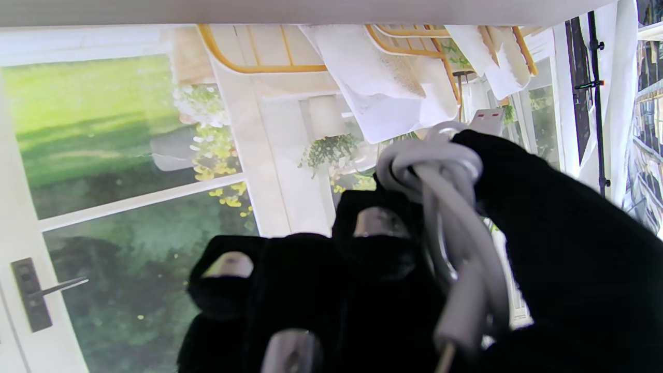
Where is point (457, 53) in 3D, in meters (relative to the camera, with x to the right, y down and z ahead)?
(0.270, -0.297, 0.640)

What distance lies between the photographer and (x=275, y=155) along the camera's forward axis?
0.422 metres

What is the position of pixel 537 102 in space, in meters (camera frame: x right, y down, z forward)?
(0.620, -0.254, 0.875)

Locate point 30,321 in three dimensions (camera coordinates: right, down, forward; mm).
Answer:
(-311, 139, 279)

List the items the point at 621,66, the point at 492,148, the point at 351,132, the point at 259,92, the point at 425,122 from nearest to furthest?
the point at 492,148 < the point at 259,92 < the point at 351,132 < the point at 425,122 < the point at 621,66

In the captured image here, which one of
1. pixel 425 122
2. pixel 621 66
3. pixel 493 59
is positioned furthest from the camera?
pixel 621 66

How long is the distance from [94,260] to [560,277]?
1.330 ft

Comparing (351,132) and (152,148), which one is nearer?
(152,148)

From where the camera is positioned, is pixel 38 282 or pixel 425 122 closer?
pixel 38 282

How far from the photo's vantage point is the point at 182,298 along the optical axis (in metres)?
0.346

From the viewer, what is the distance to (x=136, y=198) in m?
0.330

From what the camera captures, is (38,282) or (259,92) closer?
(38,282)

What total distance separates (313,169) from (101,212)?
27.2cm

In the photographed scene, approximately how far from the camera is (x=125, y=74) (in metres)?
0.336

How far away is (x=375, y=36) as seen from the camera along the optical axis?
52.0 cm

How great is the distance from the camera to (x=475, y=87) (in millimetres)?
679

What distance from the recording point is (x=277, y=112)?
1.394ft

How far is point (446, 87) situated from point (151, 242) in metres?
0.606

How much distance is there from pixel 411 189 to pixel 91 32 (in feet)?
1.387

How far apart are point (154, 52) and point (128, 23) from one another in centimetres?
3.7

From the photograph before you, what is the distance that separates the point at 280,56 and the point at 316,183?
0.665 ft

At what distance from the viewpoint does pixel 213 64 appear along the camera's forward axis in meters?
0.383

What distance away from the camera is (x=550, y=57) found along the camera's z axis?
0.927m
